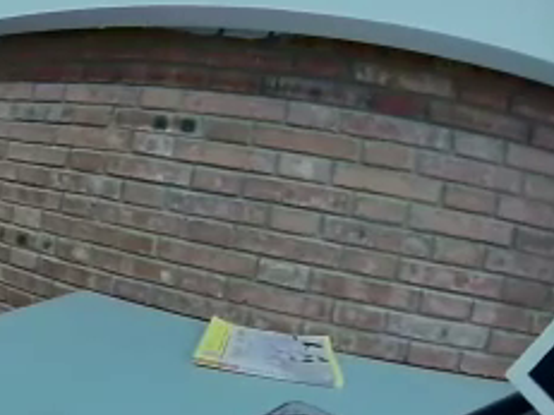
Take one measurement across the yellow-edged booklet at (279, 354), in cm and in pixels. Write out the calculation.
Physical span ~ 26.6 cm
Edge pixels: (200, 340), (339, 365)
Apparent span = sqrt((339 - 200)**2 + (365 - 340)**2) = 141 px
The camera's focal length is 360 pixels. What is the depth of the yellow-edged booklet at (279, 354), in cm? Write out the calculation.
Depth = focal length * physical span / apparent span = 360 * 26.6 / 141 = 67.9 cm
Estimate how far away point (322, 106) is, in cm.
75.7
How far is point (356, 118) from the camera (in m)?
0.75
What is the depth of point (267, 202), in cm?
78.5
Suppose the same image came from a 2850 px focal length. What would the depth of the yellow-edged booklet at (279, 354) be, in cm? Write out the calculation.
Depth = focal length * physical span / apparent span = 2850 * 26.6 / 141 = 537.7 cm
